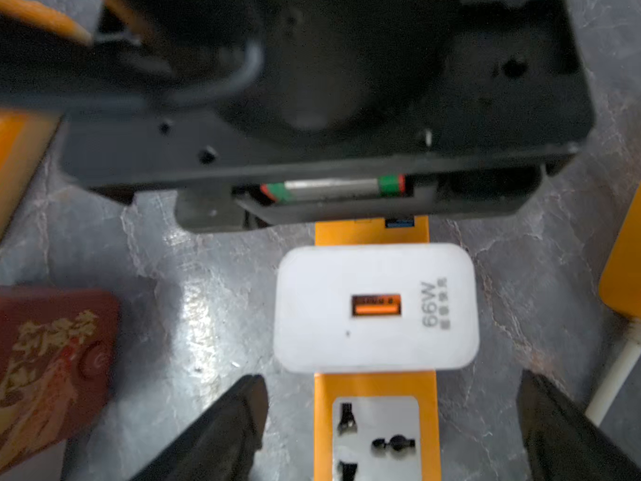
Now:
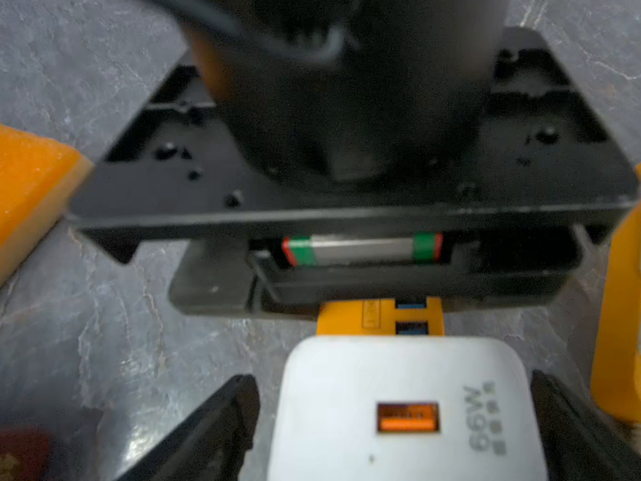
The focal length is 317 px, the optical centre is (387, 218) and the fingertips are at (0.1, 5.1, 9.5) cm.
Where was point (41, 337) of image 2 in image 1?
[87, 215]
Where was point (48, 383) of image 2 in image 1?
[104, 255]
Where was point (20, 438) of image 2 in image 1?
[93, 300]
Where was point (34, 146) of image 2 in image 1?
[21, 12]
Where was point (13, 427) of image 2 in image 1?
[85, 290]
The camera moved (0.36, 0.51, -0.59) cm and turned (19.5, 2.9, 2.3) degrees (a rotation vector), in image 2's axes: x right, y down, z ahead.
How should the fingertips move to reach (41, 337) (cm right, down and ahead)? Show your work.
Same point in image 1: (87, 215)
Lens distortion: small
Corrected for the turn = (87, 215) rotated by (-19.5, -2.9, -2.3) degrees = (36, 344)
Shift in y = 344 − 337 = 7 px, too small to triangulate
Depth by eye ≈ 15.1 cm
Right of the camera ≈ -16.6 cm
Down from the camera ≈ 5.3 cm
From the fingertips = (right, down, depth) − fingertips = (-16.6, 5.3, 15.1) − (0.1, 5.1, 9.5) = (-16.7, 0.2, 5.6) cm
If I closed now, would that point be between the fingertips? no
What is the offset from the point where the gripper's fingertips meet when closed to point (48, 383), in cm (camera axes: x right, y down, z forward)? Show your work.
Same point in image 1: (104, 255)
Lens distortion: small, but non-square pixels can throw off triangulation
Depth by eye ≈ 14.3 cm
Right of the camera ≈ -15.4 cm
Down from the camera ≈ 7.0 cm
From the fingertips = (right, down, depth) − fingertips = (-15.4, 7.0, 14.3) − (0.1, 5.1, 9.5) = (-15.5, 1.9, 4.8) cm
If I closed now, would that point be between the fingertips? no
